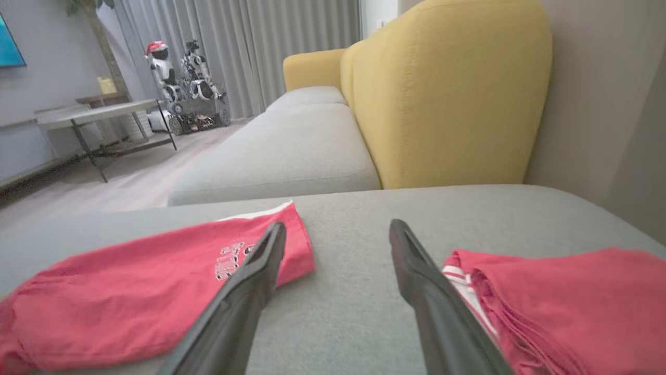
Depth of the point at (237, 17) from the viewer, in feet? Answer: 9.9
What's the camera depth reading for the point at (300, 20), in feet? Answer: 10.0
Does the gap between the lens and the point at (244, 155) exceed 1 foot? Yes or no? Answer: yes
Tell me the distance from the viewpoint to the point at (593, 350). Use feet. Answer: 0.5
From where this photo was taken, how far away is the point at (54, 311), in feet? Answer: 0.7
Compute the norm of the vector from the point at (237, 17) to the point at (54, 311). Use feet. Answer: 12.5
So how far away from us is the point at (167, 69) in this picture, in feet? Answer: 9.9
